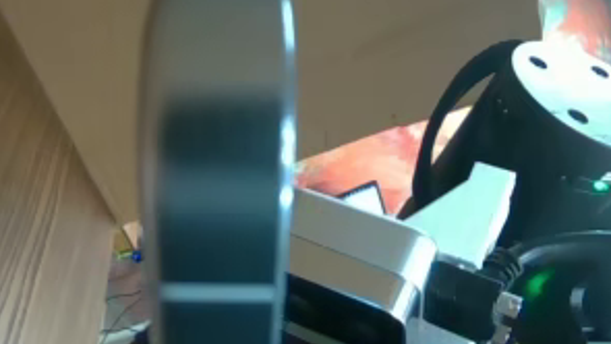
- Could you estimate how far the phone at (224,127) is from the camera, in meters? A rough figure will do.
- 0.04 m
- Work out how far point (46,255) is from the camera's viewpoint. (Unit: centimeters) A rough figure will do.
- 71 cm
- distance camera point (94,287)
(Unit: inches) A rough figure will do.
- 32 in
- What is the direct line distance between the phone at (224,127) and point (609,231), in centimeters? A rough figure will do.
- 22 cm
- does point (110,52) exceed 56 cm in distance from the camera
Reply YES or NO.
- YES
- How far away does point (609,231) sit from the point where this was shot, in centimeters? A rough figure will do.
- 24 cm
